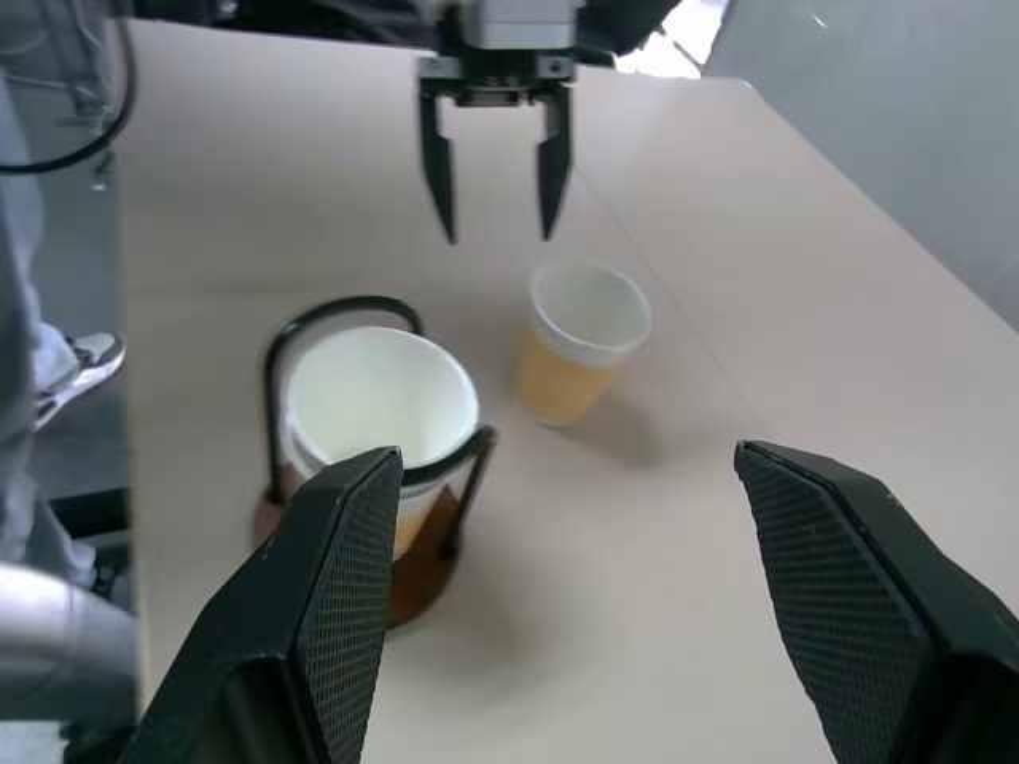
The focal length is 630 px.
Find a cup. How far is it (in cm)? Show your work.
Pixel: (589, 311)
Edge pixels: (570, 422), (598, 267)
Apparent size = √((598 - 570)² + (422 - 267)²) = 158 px
Physical size ≈ 9.8 cm
Depth = focal length × physical size / apparent size = 630 × 9.8 / 158 = 39.1 cm
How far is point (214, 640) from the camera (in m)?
0.06
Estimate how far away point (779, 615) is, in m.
0.09
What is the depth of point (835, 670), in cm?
7.4
